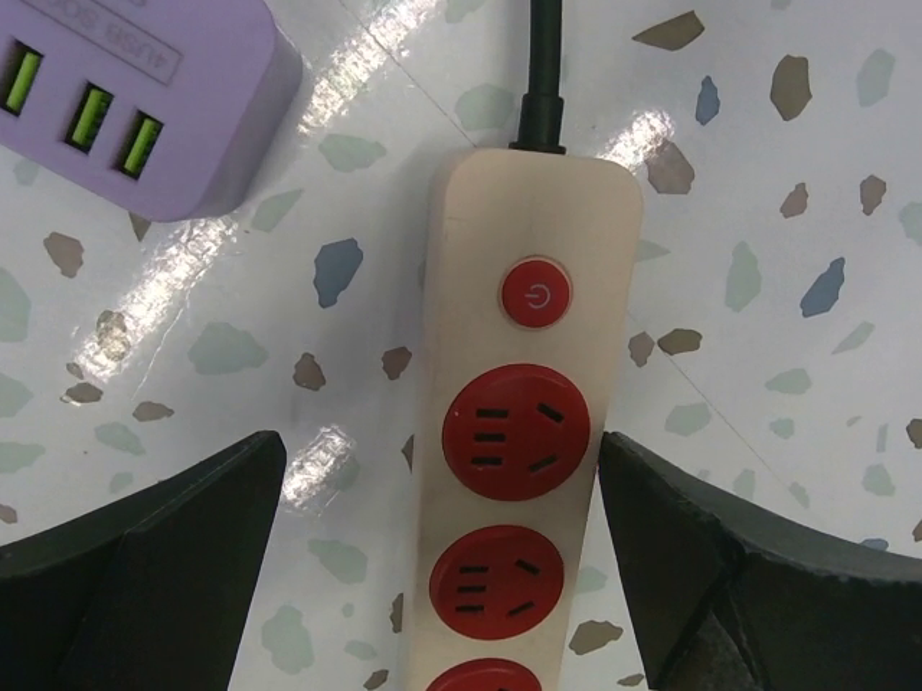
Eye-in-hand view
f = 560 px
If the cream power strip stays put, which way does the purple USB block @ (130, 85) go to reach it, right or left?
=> Right.
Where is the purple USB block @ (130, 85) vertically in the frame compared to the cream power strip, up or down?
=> Up.
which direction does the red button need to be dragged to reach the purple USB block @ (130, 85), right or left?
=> Left.
